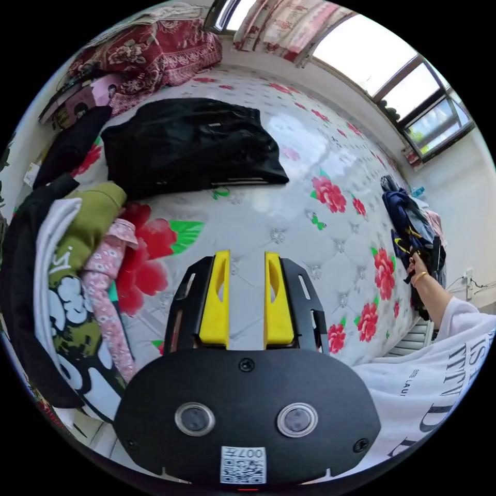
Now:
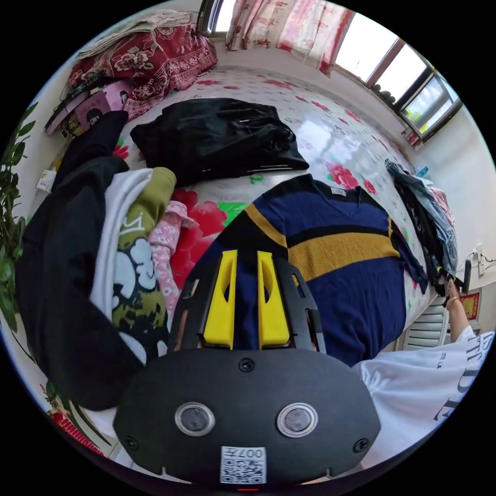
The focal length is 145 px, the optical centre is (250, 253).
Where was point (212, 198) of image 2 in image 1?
[165, 215]
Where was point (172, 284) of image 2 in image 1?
[109, 312]
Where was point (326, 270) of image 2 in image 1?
hidden
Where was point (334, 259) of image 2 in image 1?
hidden
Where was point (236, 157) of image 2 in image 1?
[196, 168]
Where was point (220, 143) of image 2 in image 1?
[177, 152]
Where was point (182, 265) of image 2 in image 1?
[127, 288]
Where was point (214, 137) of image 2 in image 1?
[172, 145]
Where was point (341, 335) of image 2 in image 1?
hidden
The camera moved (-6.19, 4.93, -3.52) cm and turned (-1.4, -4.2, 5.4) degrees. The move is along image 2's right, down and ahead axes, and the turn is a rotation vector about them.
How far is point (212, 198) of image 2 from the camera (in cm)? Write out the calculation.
Same point in image 1: (165, 215)
Lens distortion: too large to triangulate
Depth by eye ≈ 26.8 cm
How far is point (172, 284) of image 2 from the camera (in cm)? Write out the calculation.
Same point in image 1: (109, 312)
Lens distortion: too large to triangulate
Depth by eye ≈ 17.5 cm
